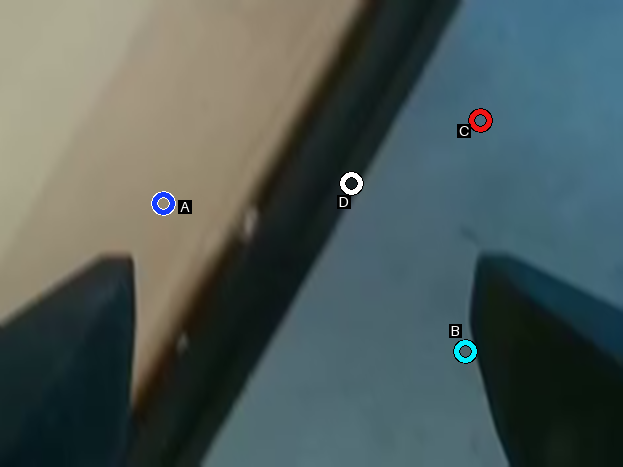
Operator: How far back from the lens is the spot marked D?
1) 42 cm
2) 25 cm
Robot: 2
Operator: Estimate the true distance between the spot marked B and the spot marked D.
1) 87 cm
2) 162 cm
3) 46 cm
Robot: 1
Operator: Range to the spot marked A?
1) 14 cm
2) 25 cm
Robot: 2
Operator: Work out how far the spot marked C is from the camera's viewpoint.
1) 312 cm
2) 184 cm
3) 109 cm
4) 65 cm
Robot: 3
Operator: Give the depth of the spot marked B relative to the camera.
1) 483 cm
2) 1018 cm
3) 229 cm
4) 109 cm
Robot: 4
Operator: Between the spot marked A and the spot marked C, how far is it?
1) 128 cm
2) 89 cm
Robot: 2
